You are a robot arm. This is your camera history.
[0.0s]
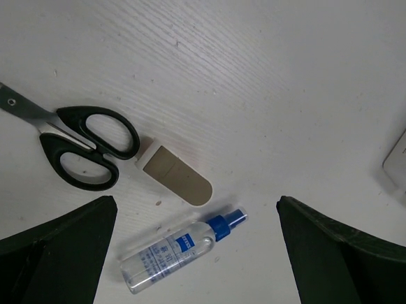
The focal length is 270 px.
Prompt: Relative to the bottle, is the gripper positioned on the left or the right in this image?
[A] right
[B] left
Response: [A]

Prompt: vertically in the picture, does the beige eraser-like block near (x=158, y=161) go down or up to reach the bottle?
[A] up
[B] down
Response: [B]

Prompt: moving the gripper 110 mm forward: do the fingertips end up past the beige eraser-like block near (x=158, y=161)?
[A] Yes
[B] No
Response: [A]

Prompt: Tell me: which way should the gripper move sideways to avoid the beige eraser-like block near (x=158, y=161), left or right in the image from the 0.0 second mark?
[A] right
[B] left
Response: [A]

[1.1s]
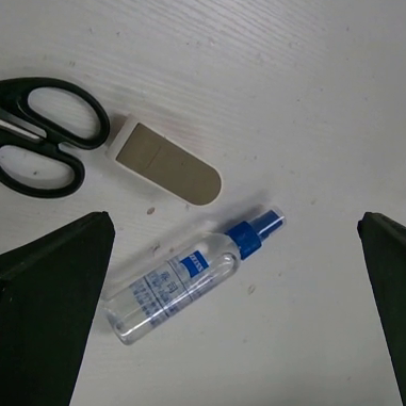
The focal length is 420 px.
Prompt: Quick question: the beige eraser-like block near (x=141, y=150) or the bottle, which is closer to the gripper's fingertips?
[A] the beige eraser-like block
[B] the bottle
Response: [A]

